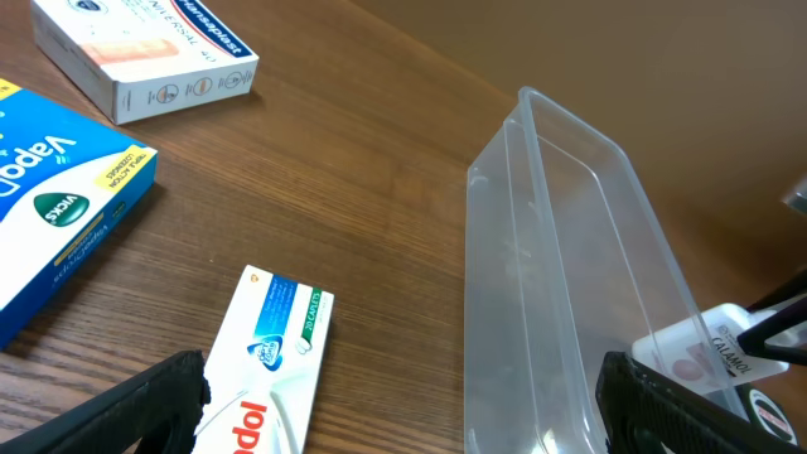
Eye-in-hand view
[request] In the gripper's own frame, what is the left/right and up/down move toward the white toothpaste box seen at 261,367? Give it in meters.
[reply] 0.065 meters to the left, 0.069 meters down
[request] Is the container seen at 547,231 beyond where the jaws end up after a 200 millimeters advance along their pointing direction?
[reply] no
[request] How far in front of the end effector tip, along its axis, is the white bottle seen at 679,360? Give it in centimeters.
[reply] 13.1 centimeters
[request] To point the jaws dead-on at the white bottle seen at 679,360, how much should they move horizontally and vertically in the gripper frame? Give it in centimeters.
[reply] 18.1 centimeters to the right, 12.4 centimeters down
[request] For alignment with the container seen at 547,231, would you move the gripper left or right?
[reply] right
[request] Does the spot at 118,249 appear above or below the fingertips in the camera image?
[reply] above
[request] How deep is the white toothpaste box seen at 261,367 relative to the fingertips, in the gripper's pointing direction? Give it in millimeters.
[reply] 70 millimeters
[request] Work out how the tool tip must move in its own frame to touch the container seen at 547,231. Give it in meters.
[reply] 0.084 meters to the right, 0.035 meters down, 0.144 meters forward
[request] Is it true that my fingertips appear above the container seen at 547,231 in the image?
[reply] no
